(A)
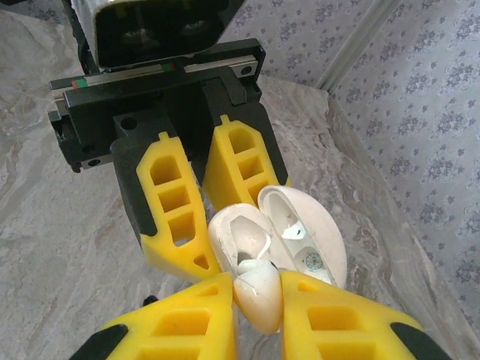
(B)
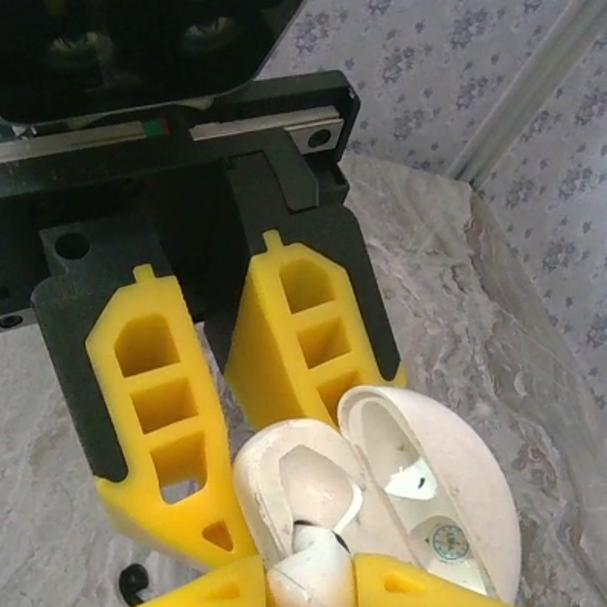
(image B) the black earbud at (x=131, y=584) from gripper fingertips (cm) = 25.7
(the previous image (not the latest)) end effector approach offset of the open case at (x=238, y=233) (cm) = 2.8
